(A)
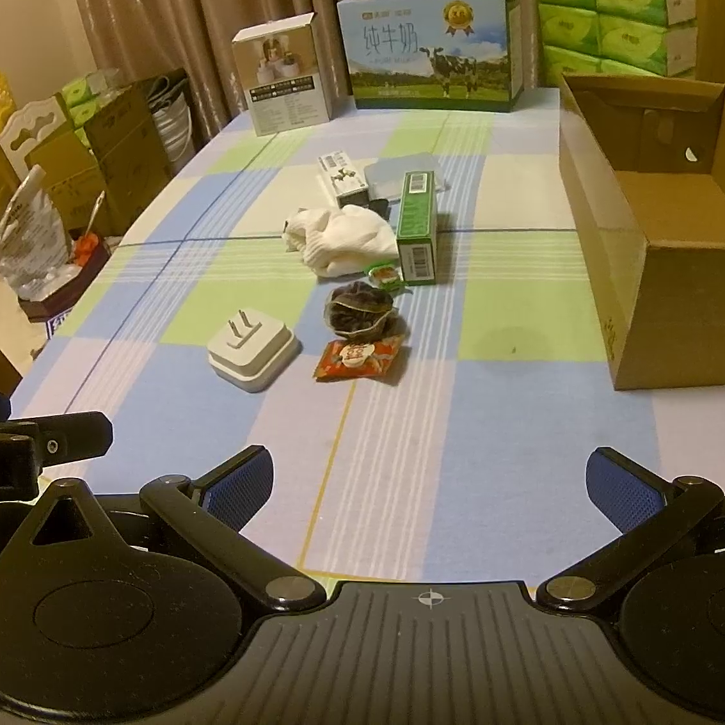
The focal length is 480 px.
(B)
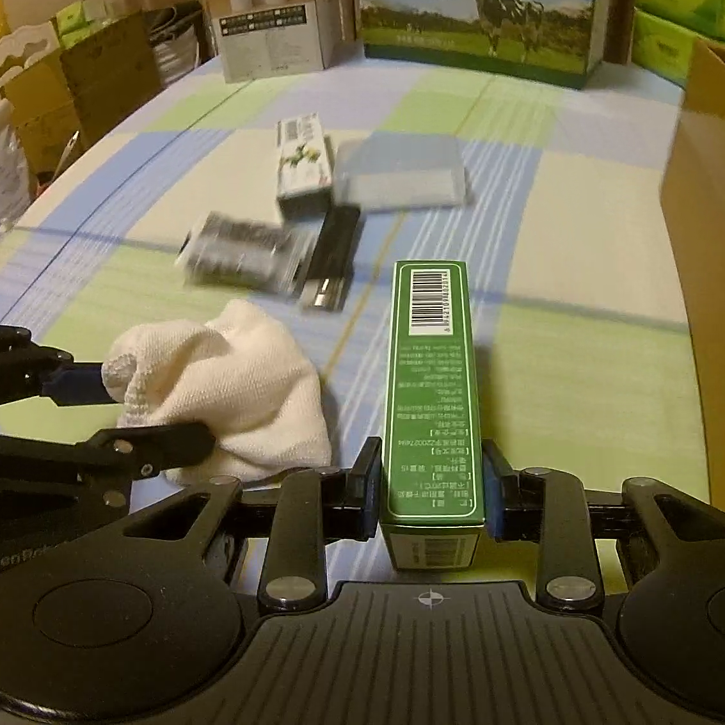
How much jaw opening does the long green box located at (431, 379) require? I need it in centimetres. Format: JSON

{"estimate_cm": 2.6}

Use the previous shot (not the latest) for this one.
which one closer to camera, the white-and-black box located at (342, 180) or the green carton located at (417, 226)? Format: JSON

{"estimate": "green carton"}

